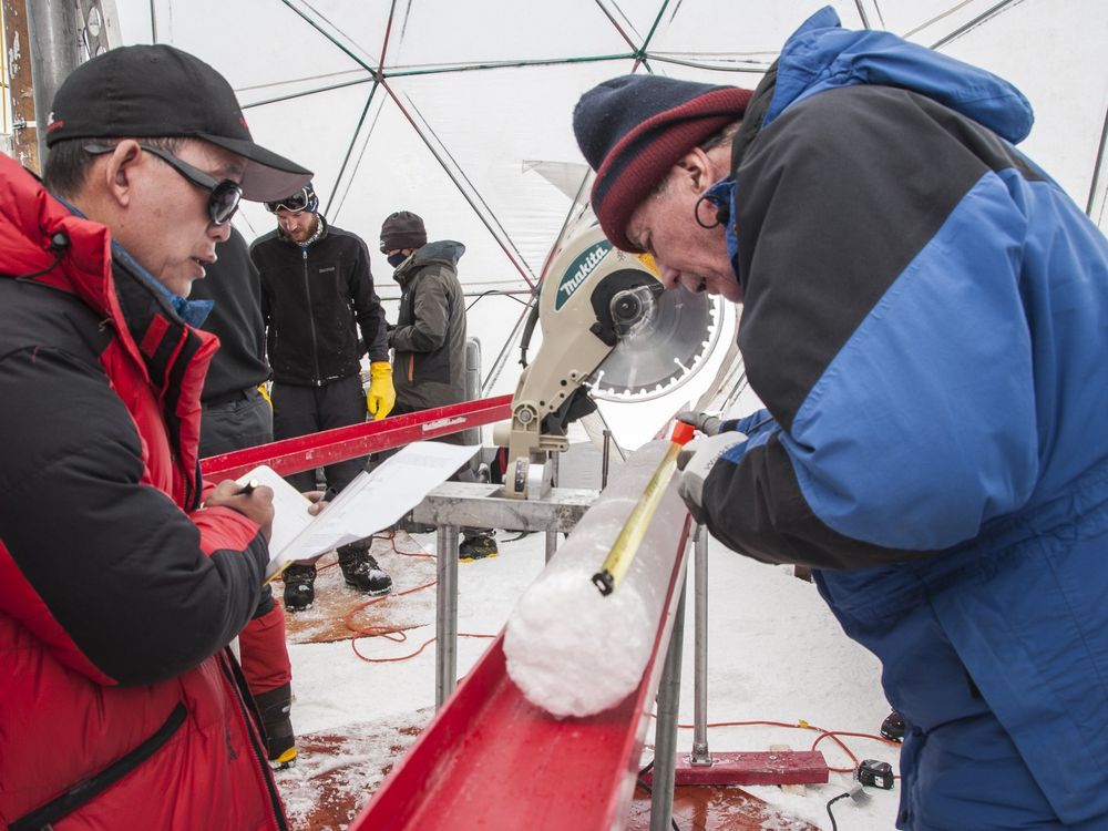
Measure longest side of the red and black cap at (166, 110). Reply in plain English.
It comes to about 11.0 inches.
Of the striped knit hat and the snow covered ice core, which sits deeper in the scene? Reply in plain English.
The striped knit hat.
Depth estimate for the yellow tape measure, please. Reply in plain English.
40.3 inches from the camera.
